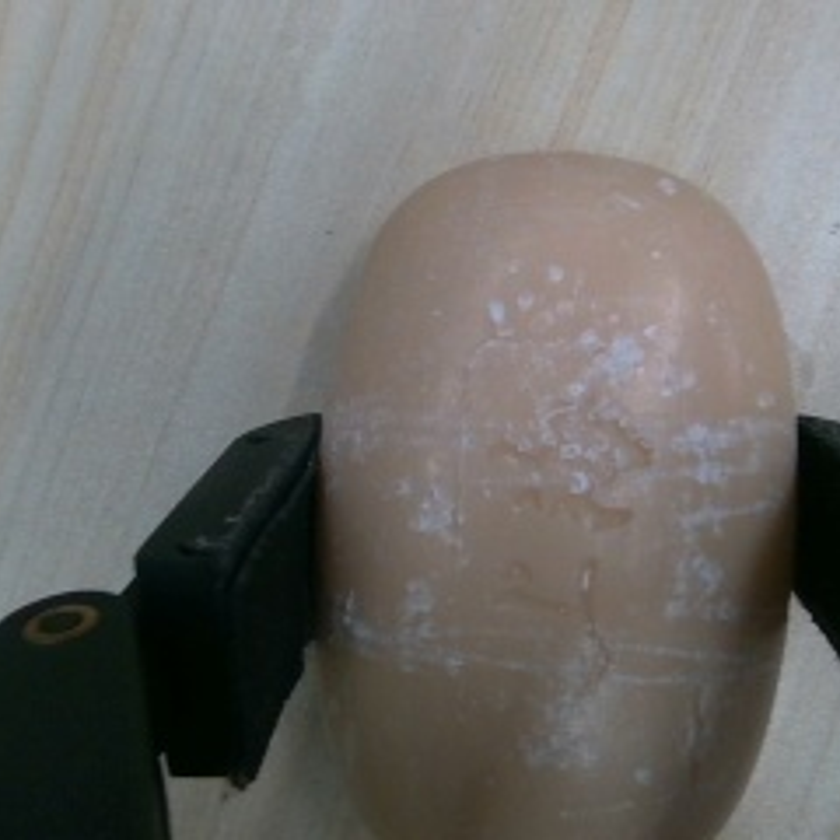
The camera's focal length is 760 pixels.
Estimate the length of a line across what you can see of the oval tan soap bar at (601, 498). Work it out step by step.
True size ≈ 5.0 cm
Edges: (322, 494), (788, 502)
Size in pixels = √((788 - 322)² + (502 - 494)²) = 466 px
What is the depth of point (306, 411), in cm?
11.0
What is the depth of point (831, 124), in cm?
11.0
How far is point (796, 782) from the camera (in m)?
0.111
